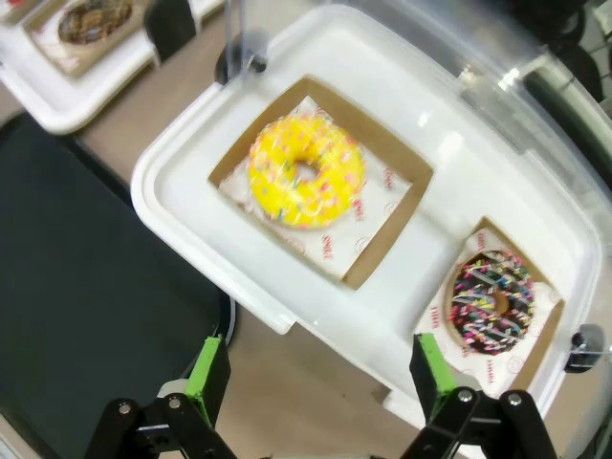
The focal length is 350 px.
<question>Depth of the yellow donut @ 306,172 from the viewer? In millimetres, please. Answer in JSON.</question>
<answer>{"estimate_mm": 271}</answer>
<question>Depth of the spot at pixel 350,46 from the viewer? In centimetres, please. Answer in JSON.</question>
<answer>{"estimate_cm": 33.1}</answer>
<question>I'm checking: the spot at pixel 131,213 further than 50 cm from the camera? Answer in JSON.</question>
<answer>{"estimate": false}</answer>
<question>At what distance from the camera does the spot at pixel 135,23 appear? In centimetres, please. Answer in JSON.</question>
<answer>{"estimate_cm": 28.4}</answer>
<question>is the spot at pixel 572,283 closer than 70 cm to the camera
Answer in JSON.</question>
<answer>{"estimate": true}</answer>
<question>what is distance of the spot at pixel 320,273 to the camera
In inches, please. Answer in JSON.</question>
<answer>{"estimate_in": 10.9}</answer>
